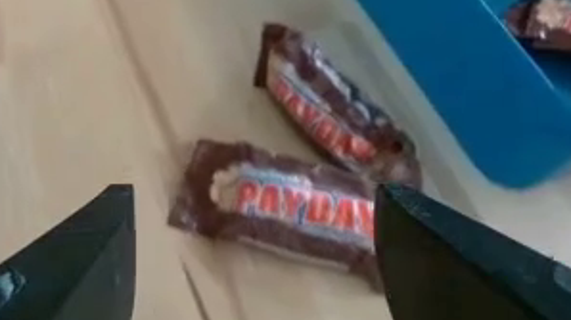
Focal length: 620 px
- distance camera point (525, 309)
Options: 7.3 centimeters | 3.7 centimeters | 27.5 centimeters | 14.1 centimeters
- 7.3 centimeters
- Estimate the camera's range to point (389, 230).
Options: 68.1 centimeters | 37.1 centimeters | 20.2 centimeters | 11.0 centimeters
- 11.0 centimeters
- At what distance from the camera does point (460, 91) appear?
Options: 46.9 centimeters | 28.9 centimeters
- 28.9 centimeters
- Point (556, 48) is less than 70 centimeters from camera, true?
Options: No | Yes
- Yes
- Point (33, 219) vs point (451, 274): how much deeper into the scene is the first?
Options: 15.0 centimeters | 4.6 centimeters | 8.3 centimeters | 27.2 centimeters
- 15.0 centimeters
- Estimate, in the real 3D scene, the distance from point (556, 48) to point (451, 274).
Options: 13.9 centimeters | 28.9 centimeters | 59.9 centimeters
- 28.9 centimeters
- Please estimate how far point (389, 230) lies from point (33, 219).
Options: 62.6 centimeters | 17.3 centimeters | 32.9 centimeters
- 17.3 centimeters
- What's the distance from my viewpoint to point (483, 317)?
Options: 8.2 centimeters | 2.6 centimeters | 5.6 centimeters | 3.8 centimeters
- 8.2 centimeters
